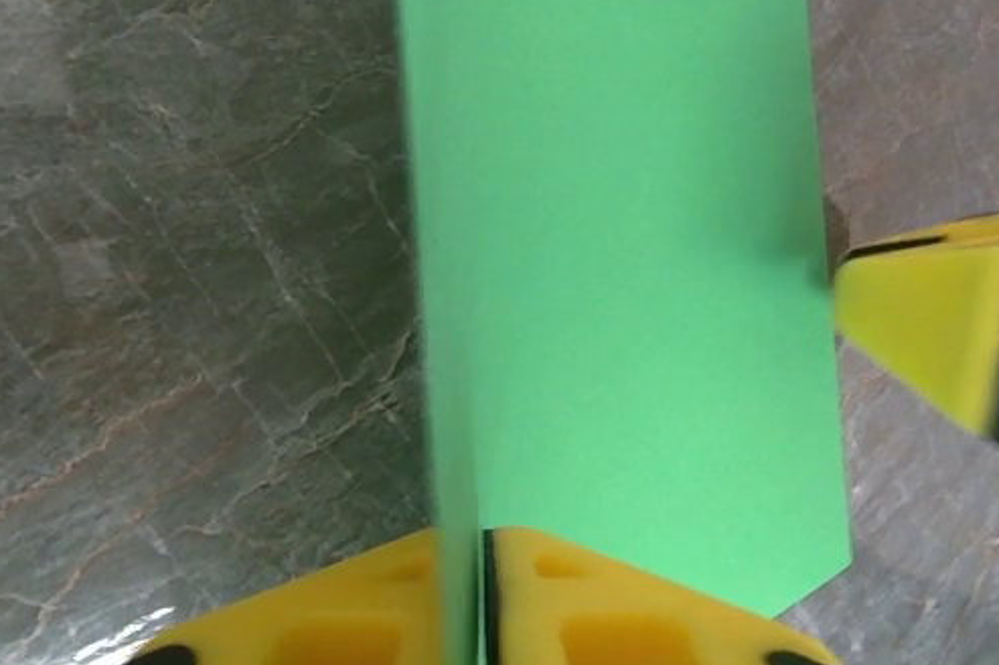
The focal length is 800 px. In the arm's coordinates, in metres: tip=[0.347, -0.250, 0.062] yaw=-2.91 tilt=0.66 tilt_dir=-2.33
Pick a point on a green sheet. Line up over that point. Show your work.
Green sheet: pixel (615, 165)
Where the gripper would land: (322, 449)
Offset right in the image ≈ 0.063 m
Offset up in the image ≈ 0.047 m
Image right, in the arm's axes = (cos(yaw), sin(yaw)) = (cos(-2.91), sin(-2.91)) = (-0.973, -0.230)
Image up, in the arm's axes = (-sin(yaw), cos(yaw)) = (0.230, -0.973)
Move = offset right · image right + offset up · image up = 0.063 · (-0.973, -0.230) + 0.047 · (0.230, -0.973) = (-0.050, -0.060) m
Target = tip + move = (0.347, -0.250) + (-0.050, -0.060) = (0.297, -0.310) m
Distance to move = √((-0.050)² + (-0.060)²) = 0.078 m
Lined up before moving (within 0.02 m)? 0.078 ≥ 0.02, so no
